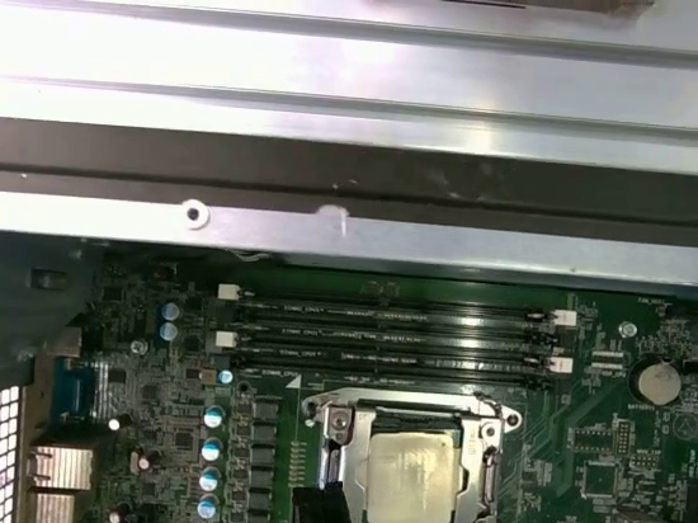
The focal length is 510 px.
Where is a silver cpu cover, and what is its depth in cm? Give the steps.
Location: (414, 456)
Opposite edges: (320, 466), (498, 477)
Size in pixels = √((498 - 320)² + (477 - 466)²) = 178 px
True size ≈ 8.2 cm
Depth = focal length × true size / size in pixels = 510 × 8.2 / 178 = 23.5 cm
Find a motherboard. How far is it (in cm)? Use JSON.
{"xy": [508, 422], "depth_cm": 23.5}
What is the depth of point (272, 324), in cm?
23.0
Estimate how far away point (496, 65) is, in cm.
25.6
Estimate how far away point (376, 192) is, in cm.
8.2
